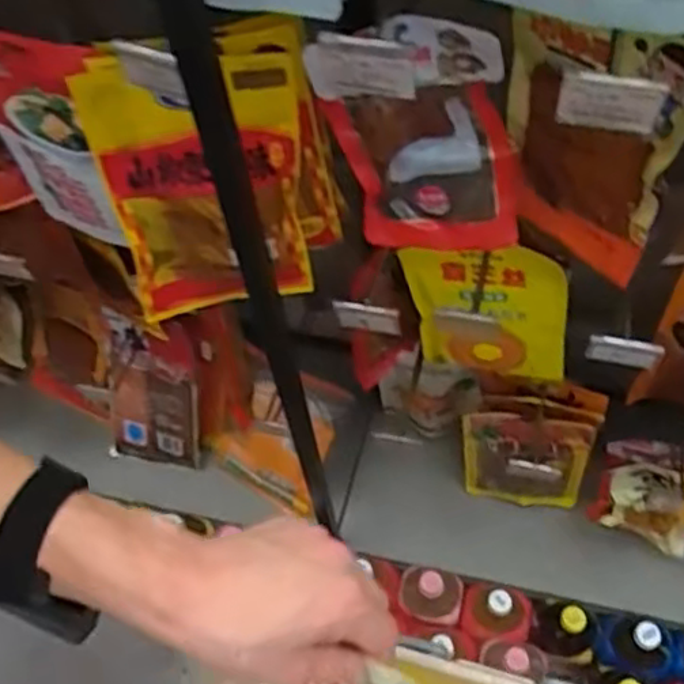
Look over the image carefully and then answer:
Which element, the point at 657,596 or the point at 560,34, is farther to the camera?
the point at 657,596

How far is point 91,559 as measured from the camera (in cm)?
37.0

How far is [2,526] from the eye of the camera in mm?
376

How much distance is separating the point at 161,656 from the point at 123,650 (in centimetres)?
5.9

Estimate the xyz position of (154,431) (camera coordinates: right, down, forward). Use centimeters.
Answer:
(-29.2, 14.0, 127.6)

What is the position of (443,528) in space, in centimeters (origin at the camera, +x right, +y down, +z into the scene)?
(15.5, 28.3, 123.0)

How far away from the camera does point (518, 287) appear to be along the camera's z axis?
875 mm

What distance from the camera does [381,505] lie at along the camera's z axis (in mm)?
1235

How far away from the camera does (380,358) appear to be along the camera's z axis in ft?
3.326

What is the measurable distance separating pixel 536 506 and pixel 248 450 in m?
0.446

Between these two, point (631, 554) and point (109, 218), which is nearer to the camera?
point (109, 218)

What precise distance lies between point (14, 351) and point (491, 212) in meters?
0.691

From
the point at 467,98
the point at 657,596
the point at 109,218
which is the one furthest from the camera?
the point at 657,596

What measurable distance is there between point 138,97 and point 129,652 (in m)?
0.922

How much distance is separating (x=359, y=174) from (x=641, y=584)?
0.803m

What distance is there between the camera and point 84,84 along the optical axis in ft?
2.077

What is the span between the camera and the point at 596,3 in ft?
1.669

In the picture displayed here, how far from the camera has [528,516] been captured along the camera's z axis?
1216 mm

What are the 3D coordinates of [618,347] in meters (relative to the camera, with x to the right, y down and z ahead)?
(0.242, 0.005, 0.711)

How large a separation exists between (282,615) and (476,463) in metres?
0.813

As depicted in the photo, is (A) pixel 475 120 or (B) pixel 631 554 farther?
(B) pixel 631 554

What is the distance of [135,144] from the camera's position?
70.1 cm

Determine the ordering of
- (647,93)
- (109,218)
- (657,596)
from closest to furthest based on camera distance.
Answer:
(647,93)
(109,218)
(657,596)
